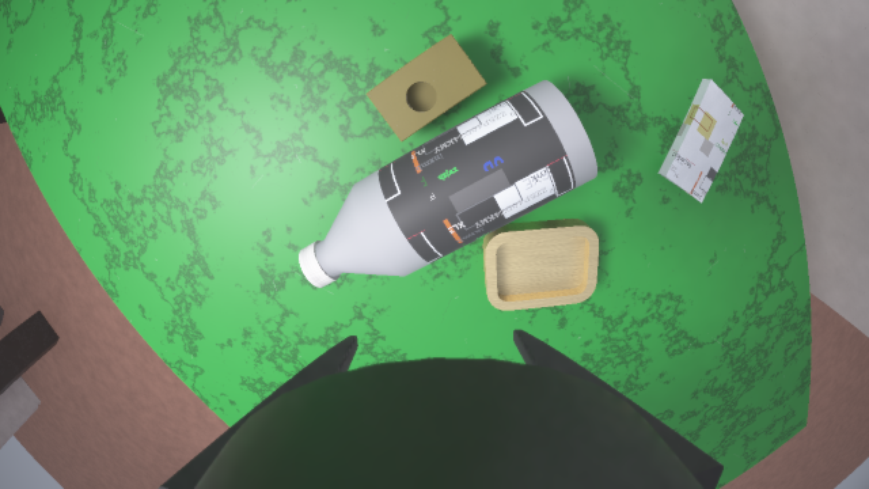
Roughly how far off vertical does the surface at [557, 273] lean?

roughly 90°

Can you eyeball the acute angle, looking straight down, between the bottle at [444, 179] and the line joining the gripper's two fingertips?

roughly 28°

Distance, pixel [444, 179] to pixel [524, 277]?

roughly 12 cm

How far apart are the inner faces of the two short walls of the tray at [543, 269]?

roughly 7 cm

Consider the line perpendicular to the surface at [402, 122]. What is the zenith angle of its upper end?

roughly 0°

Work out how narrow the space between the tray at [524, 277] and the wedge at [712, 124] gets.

roughly 7 cm

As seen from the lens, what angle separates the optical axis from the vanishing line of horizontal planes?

roughly 69°

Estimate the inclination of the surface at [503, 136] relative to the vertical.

roughly 55°

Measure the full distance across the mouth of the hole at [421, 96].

roughly 2 cm

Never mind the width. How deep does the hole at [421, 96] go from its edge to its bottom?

roughly 1 cm

